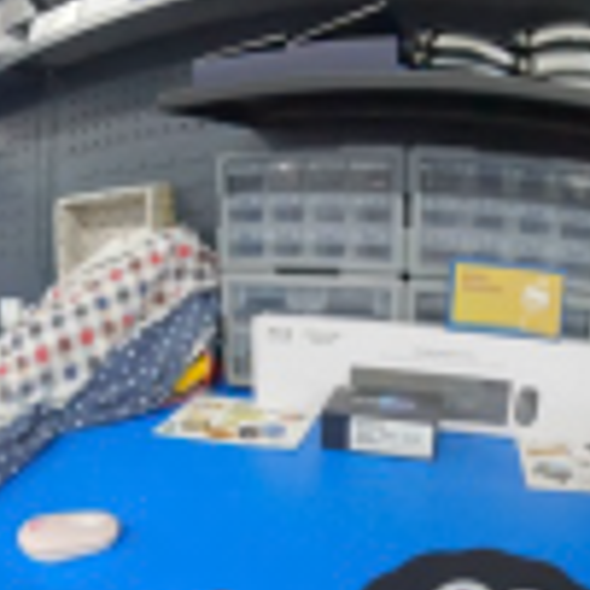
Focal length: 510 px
Taking the blue table at (x=265, y=540) as the reference, how far behind it is the point at (x=511, y=306) in depth (inches)? Return JSON.
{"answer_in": 7.1}

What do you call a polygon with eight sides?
An octagon

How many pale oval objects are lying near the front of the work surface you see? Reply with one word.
One

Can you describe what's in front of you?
I'm looking at a bright blue work surface with a pale oval object, a long white box, a small dark box and some printed cards on it, plus patterned fabric on the left. Behind them are clear-fronted drawer units against a grey perforated panel, with a dark shelf above.

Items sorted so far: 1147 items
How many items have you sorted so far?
I have sorted 1147 items so far.

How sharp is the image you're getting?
Quite blurry, with little fine detail.

